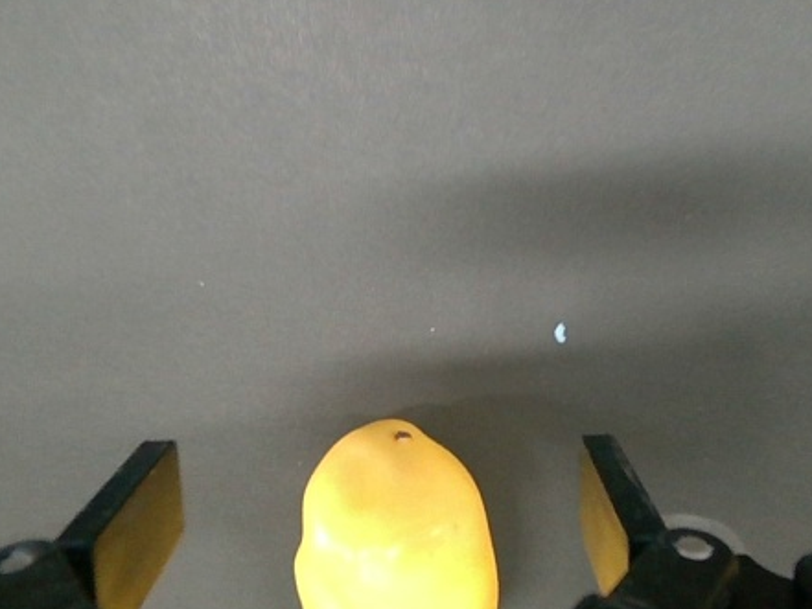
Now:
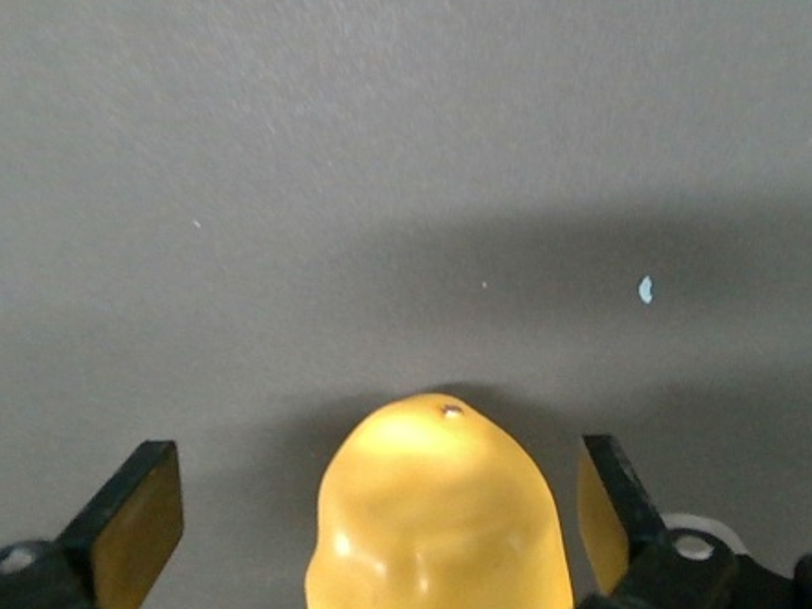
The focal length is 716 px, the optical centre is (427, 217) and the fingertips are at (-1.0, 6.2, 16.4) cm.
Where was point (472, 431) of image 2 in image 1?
[420, 453]
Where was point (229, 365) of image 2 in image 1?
[228, 347]
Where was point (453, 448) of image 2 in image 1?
[405, 468]
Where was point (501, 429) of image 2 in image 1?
[446, 449]
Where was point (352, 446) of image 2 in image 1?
[325, 465]
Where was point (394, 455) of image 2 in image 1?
[358, 475]
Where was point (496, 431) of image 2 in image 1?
[440, 451]
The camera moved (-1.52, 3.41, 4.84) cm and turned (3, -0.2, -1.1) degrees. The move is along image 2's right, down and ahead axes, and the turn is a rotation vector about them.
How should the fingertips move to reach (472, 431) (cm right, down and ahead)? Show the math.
Match in image 1: (420, 453)
Lens distortion: small
Corrected for the turn = (420, 453) rotated by (-3, 0.2, 1.1) degrees = (417, 495)
Shift in y = 495 - 431 = 64 px
Pixels from centre = 495 - 217 = 278 px
Depth = (focal length · move down - pixels from centre · move ahead) / shift = (716 · 3.41 - 278 · 4.84) / 64 = (2441.56 - 1345.52) / 64 = 1096.04 / 64 = 17.1 cm
Right of the camera = (x - centre x) · depth / focal length = (472 - 427) · 17.1 / 716 = 1.1 cm
Down from the camera = (y - centre y) · depth / focal length = (431 - 217) · 17.1 / 716 = 5.1 cm
From the fingertips = (right, down, depth) - fingertips = (1.1, 5.1, 17.1) - (-1.0, 6.2, 16.4) = (2.1, -1.1, 0.7) cm
Between the fingers? maybe
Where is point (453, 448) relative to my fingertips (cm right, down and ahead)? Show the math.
Match in image 1: (405, 468)
Lens distortion: small
Corrected for the turn = (405, 468) rotated by (-3, 0.2, 1.1) degrees = (402, 510)
Shift in y = 510 - 448 = 62 px
Pixels from centre = 510 - 217 = 293 px
Depth = (focal length · move down - pixels from centre · move ahead) / shift = (716 · 3.41 - 293 · 4.84) / 62 = (2441.56 - 1418.12) / 62 = 1023.44 / 62 = 16.5 cm
Right of the camera = (x - centre x) · depth / focal length = (453 - 427) · 16.5 / 716 = 0.6 cm
Down from the camera = (y - centre y) · depth / focal length = (448 - 217) · 16.5 / 716 = 5.3 cm
From the fingertips = (right, down, depth) - fingertips = (0.6, 5.3, 16.5) - (-1.0, 6.2, 16.4) = (1.6, -0.9, 0.1) cm
Between the fingers? yes
